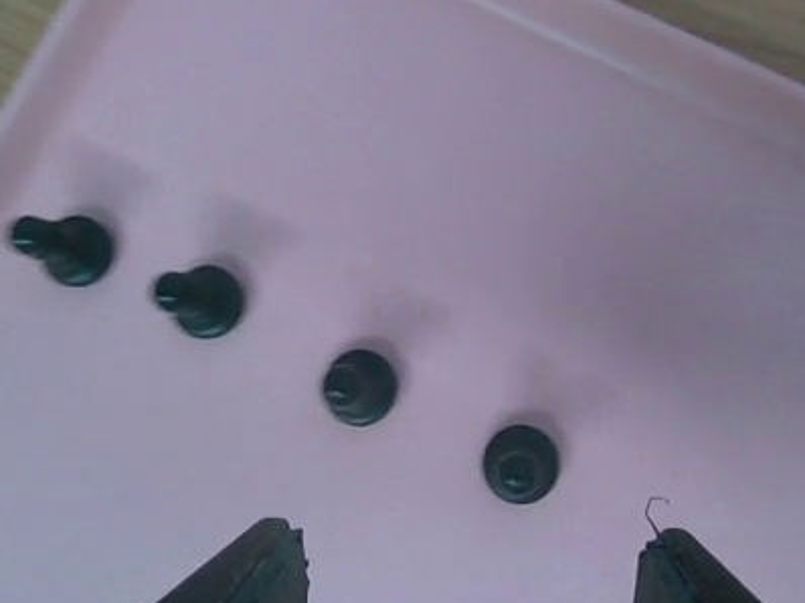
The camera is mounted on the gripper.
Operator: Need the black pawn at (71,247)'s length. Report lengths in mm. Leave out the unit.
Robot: 21
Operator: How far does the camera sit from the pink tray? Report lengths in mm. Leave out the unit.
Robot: 163
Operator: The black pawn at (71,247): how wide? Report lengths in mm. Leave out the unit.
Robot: 14
